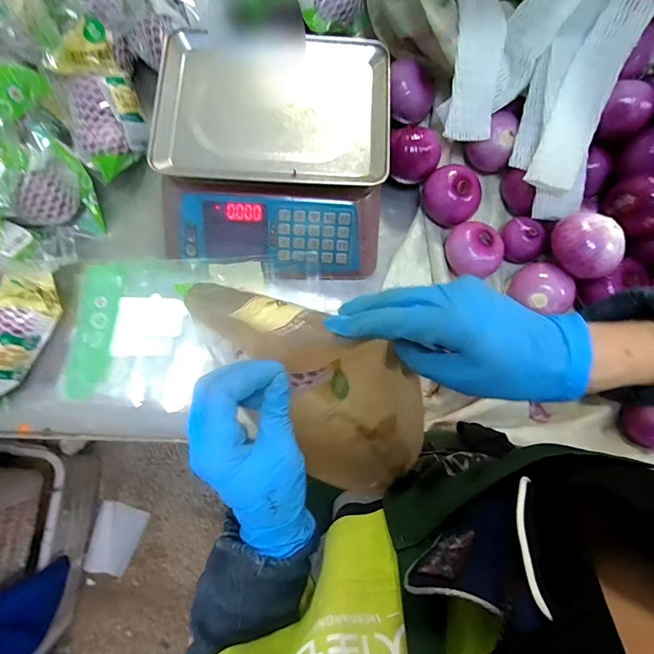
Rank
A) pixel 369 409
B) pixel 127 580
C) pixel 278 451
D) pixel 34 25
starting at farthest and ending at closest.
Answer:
1. pixel 127 580
2. pixel 34 25
3. pixel 369 409
4. pixel 278 451

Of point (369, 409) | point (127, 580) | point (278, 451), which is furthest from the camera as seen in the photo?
point (127, 580)

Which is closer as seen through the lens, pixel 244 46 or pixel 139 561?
pixel 244 46

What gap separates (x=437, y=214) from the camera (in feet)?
2.072

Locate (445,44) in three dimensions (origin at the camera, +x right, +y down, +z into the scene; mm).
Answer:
(170, -405, 572)

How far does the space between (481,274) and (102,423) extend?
60.8 cm

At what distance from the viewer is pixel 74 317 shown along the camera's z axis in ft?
2.057

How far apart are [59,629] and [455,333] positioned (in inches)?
65.20

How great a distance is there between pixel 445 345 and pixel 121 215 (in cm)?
62.0

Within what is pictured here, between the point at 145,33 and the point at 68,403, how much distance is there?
0.598 metres

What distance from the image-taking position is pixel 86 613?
1.322 meters

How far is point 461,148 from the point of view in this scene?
2.179ft

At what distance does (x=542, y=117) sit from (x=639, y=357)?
479 mm

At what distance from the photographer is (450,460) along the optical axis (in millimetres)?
357

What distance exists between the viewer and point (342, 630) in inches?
8.11

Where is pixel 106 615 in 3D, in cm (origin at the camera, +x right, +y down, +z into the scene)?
(-73.5, 95.8, 132.1)

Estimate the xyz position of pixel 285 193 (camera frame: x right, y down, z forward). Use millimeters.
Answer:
(-60, -194, 576)

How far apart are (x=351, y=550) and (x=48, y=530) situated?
123.7cm

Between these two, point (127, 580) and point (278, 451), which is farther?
point (127, 580)

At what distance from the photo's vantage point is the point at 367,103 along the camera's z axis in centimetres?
58.5

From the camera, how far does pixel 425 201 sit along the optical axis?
2.102 ft

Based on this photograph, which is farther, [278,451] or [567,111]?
[567,111]

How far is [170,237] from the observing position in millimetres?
608
